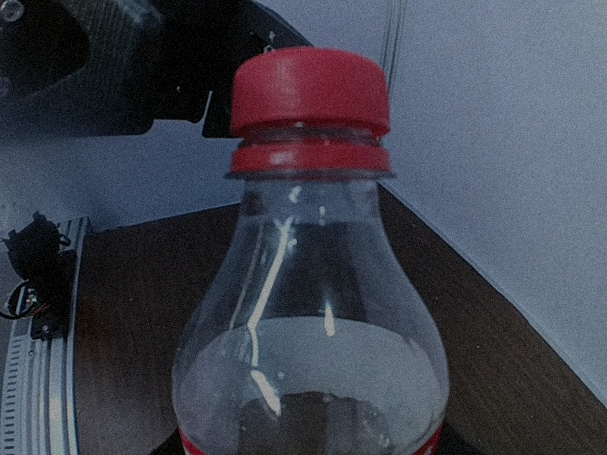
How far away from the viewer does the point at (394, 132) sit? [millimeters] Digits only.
758
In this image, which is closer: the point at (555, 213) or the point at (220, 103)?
point at (220, 103)
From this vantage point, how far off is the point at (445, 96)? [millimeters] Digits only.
587
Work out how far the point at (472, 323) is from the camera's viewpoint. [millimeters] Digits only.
462
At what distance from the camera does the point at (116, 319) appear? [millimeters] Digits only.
412
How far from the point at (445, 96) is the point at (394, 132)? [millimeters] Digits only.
188
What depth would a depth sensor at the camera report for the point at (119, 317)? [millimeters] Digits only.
415
